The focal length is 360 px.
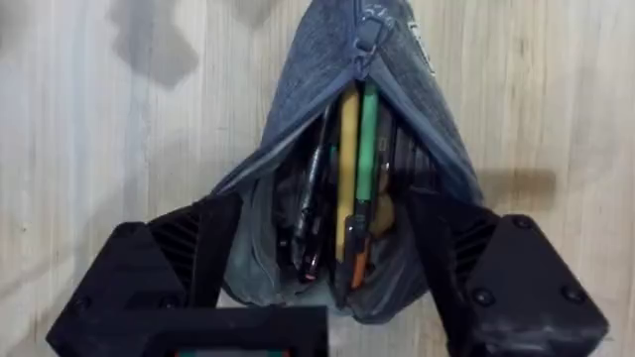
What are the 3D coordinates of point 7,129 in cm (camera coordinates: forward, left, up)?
(32.2, 28.0, 3.9)

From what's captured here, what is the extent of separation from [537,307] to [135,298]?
4.66 inches

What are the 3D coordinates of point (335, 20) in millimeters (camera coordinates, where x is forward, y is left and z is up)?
(228, -9, 96)

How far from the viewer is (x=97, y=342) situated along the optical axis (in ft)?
0.309

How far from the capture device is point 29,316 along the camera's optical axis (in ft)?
1.074

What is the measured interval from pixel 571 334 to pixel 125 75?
33.2cm

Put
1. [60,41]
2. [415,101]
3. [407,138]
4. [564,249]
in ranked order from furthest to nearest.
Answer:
[60,41], [564,249], [407,138], [415,101]

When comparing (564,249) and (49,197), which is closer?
(564,249)

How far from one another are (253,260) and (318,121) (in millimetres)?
100

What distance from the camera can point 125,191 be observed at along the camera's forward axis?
30.6 cm

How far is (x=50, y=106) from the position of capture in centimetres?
31.5

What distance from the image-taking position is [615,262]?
0.812 ft

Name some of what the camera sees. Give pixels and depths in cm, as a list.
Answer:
- green pen (367, 149): 22.1 cm
- yellow pen (346, 170): 22.2 cm

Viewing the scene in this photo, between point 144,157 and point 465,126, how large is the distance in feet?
0.837

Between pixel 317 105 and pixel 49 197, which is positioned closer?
pixel 317 105

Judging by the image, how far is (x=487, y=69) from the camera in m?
0.256

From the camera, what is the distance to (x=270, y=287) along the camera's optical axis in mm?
248

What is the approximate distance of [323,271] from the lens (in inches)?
9.97
